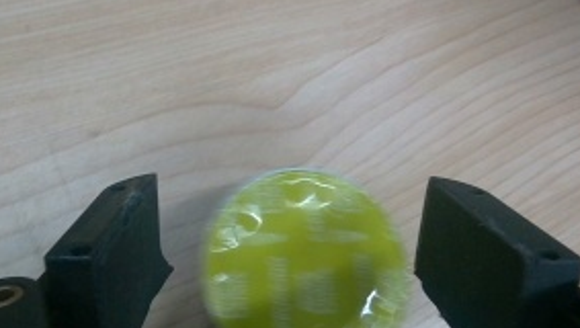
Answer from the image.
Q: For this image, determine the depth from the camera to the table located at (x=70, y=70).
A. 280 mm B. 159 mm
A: B
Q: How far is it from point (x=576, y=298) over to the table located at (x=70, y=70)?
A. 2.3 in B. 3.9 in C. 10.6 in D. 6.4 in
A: D
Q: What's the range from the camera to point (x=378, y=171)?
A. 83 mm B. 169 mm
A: B
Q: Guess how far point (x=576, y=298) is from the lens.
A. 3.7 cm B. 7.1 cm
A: B
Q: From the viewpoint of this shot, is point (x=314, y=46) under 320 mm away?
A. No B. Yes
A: B
